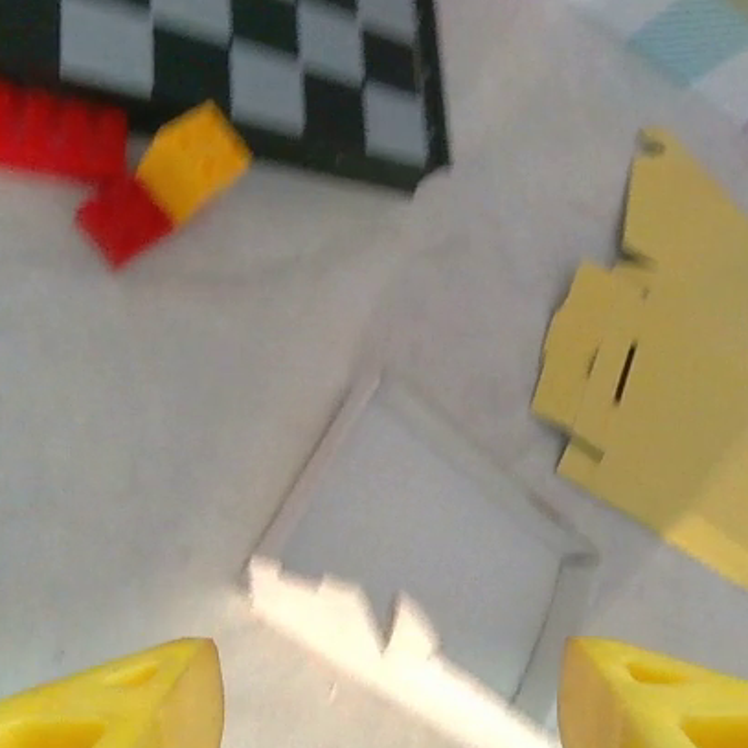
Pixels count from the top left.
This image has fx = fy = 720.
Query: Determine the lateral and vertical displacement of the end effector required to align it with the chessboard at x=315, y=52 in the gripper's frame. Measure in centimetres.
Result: 3.8 centimetres left / 7.3 centimetres up
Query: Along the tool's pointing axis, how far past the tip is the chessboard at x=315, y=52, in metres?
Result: 0.368 metres
